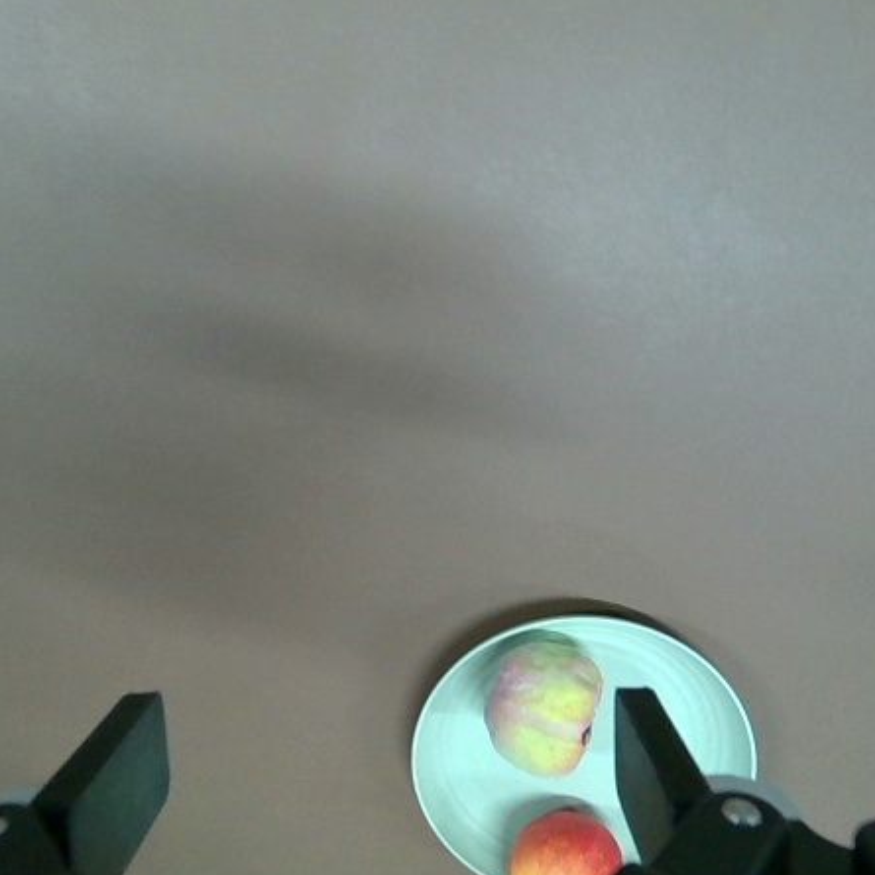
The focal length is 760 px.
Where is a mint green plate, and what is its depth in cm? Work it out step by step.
Position in the image: (478, 797)
Edges: (412, 774), (744, 710)
Span in the image = √((744 - 412)² + (774 - 710)²) = 338 px
Physical span ≈ 22.2 cm
Distance = focal length · physical span / span in the image = 760 · 22.2 / 338 = 49.9 cm
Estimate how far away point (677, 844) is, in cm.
9.8
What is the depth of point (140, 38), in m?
0.427
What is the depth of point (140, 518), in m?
0.506
